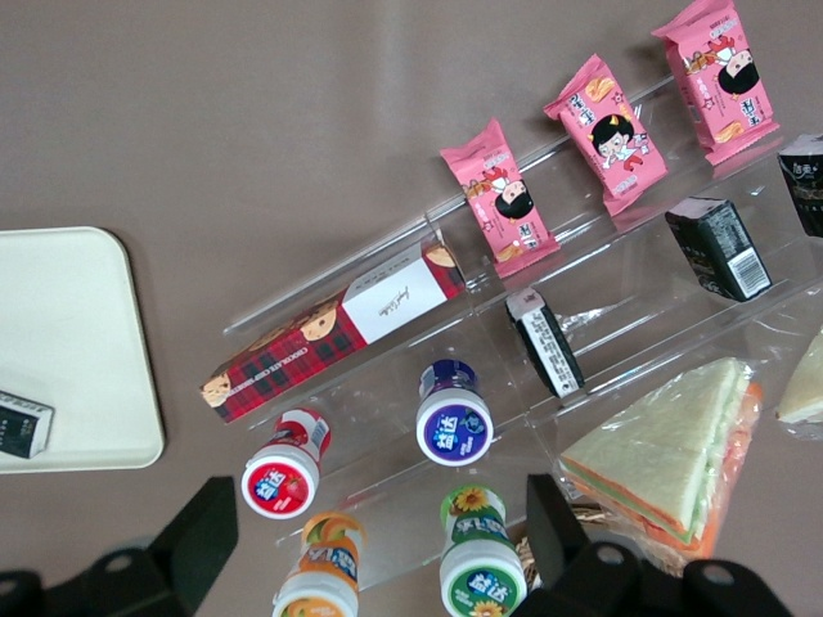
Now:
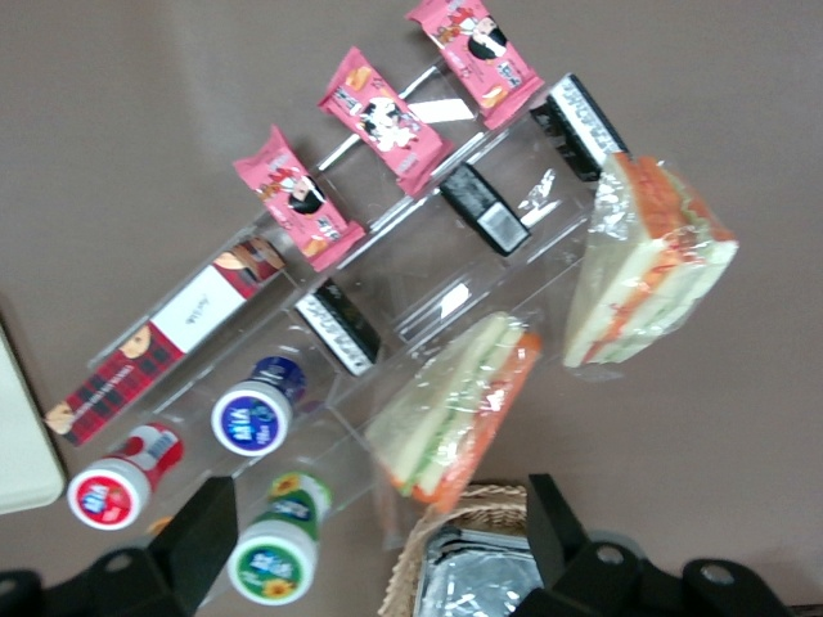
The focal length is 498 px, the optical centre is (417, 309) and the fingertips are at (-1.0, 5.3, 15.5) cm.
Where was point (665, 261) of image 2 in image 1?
out of view
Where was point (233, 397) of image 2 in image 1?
[445, 404]
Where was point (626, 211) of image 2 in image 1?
out of view
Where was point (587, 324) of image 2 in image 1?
out of view
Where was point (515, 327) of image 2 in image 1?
[747, 375]
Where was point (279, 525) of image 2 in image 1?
[497, 546]
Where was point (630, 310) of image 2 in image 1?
out of view
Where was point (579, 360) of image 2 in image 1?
[801, 418]
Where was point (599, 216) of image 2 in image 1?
out of view
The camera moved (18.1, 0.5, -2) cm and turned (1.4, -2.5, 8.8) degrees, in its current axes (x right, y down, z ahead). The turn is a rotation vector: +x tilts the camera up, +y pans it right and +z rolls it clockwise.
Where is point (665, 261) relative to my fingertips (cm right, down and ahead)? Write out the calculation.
Same point in image 1: out of view, so can't triangulate
Depth by eye ≈ 25.2 cm
Right of the camera ≈ 12.7 cm
Down from the camera ≈ -2.4 cm
From the fingertips = (right, down, depth) - fingertips = (12.7, -2.4, 25.2) - (-1.0, 5.3, 15.5) = (13.7, -7.7, 9.7) cm
If I closed now, would that point be between the fingertips? no
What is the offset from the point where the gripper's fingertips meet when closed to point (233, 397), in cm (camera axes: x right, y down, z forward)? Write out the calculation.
Same point in image 1: (445, 404)
Lens distortion: small
Corrected for the turn = (445, 404) rotated by (-1.4, 2.5, -8.8) degrees = (482, 410)
Shift in x = 482 - 233 = 249 px
Pixels from centre = 482 - 417 = 65 px
Depth = (focal length · move right - pixels from centre · move ahead) / shift = (498 · 18.1 - 65 · (-2)) / 249 = (9013.8 - (-130)) / 249 = 9143.8 / 249 = 36.7 cm
Right of the camera = (x - centre x) · depth / focal length = (233 - 417) · 36.7 / 498 = -13.6 cm
Down from the camera = (y - centre y) · depth / focal length = (397 - 309) · 36.7 / 498 = 6.5 cm
From the fingertips = (right, down, depth) - fingertips = (-13.6, 6.5, 36.7) - (-1.0, 5.3, 15.5) = (-12.6, 1.2, 21.2) cm
If I closed now, would that point be between the fingertips? no
